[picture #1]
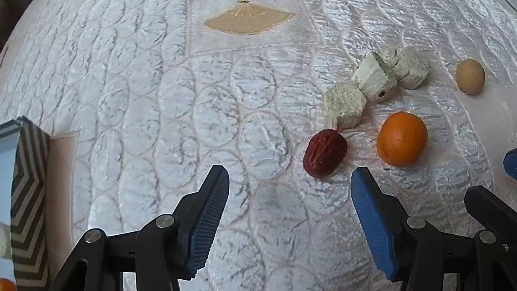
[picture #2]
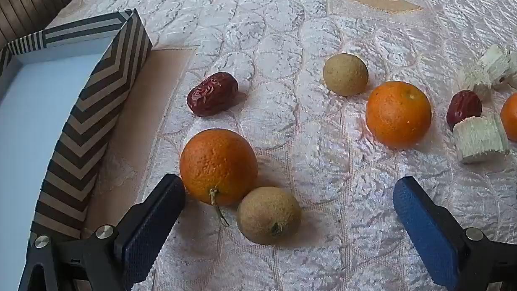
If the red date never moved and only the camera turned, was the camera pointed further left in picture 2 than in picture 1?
no
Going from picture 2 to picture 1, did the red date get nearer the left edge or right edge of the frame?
right edge
